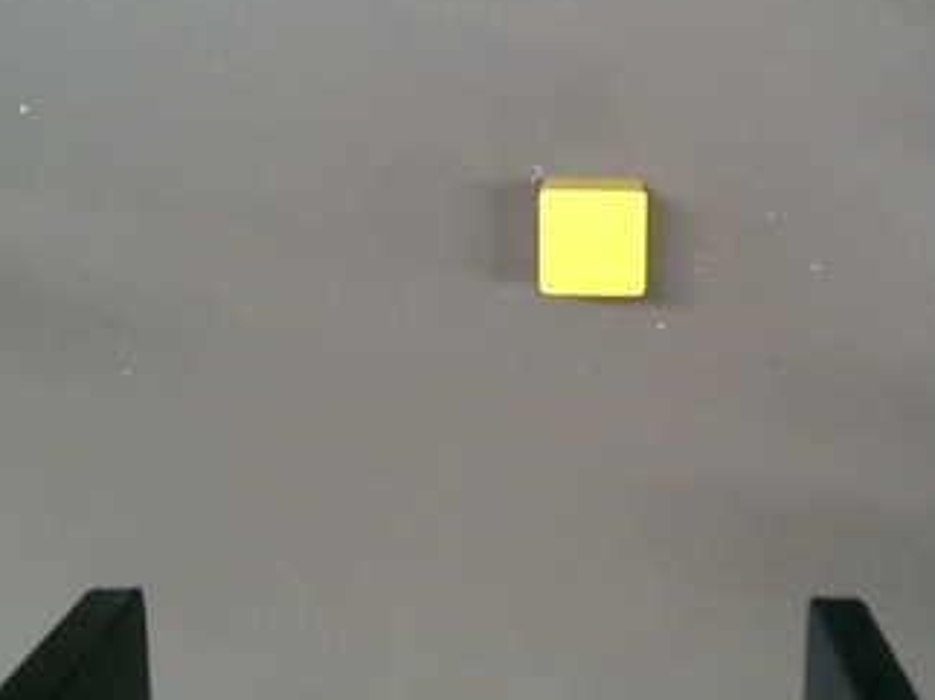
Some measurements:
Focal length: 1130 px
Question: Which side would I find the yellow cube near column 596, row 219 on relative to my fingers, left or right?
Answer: right

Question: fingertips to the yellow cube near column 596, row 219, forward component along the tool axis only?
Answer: 36.0 cm

